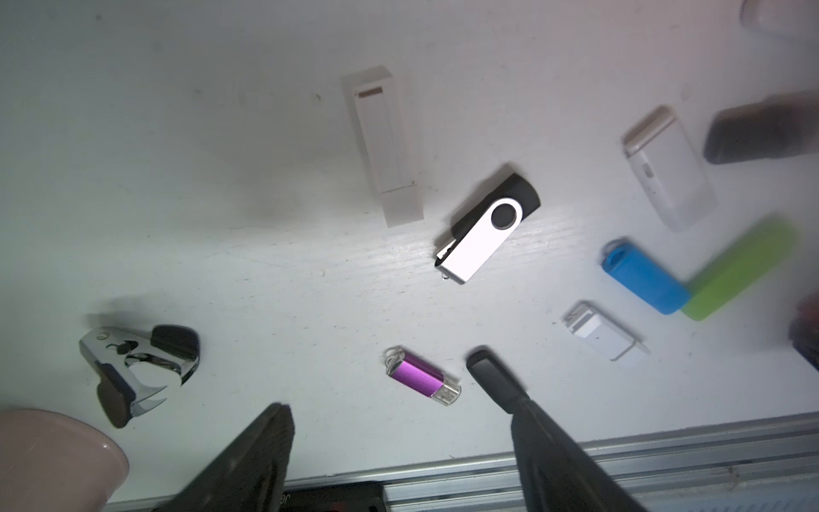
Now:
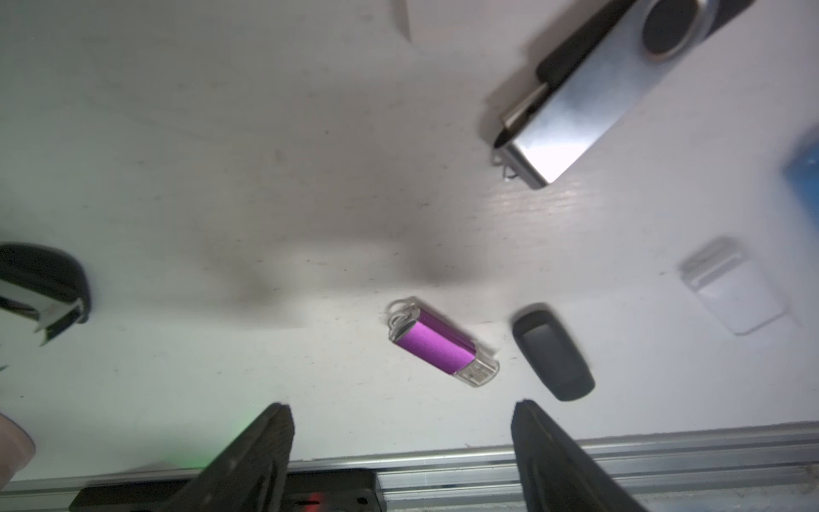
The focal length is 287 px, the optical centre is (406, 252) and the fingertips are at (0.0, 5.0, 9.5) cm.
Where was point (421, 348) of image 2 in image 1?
[407, 379]
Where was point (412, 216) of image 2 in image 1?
[395, 298]
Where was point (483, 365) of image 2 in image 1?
[449, 389]
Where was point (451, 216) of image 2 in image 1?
[418, 297]
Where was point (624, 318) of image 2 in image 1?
[538, 352]
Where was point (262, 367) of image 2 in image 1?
[301, 397]
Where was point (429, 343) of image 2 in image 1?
[412, 375]
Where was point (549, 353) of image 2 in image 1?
[492, 378]
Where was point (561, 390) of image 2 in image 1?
[506, 405]
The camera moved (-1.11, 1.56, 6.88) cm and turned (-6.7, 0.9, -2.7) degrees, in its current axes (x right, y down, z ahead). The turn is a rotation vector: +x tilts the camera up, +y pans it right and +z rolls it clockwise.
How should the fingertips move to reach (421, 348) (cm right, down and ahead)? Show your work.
Same point in image 1: (407, 379)
Lens distortion: small
Without the rotation = (407, 379) rotated by (6.7, -0.9, 2.7) degrees = (398, 341)
Disparity in x = 398 - 421 = -23 px
Pixels from centre = 398 - 406 = -8 px
Depth = (focal length · move right - pixels from centre · move ahead) / disparity = (287 · (-1.11) - (-8) · 6.88) / (-23) = (-318.57 - (-55.04)) / (-23) = -263.53 / (-23) = 11.5 cm
Right of the camera ≈ 0.6 cm
Down from the camera ≈ 3.6 cm
From the fingertips = (right, down, depth) - fingertips = (0.6, 3.6, 11.5) - (0.0, 5.0, 9.5) = (0.6, -1.4, 2.0) cm
Between the fingers? no
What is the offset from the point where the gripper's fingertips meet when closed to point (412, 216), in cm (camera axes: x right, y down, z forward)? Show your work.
Same point in image 1: (395, 298)
Lens distortion: small, but non-square pixels can throw off triangulation
Depth ≈ 9.1 cm
Right of the camera = (x - centre x) · depth / focal length = (412 - 406) · 9.1 / 287 = 0.2 cm
Down from the camera = (y - centre y) · depth / focal length = (216 - 252) · 9.1 / 287 = -1.1 cm
From the fingertips = (right, down, depth) - fingertips = (0.2, -1.1, 9.1) - (0.0, 5.0, 9.5) = (0.2, -6.1, -0.4) cm
Between the fingers? no
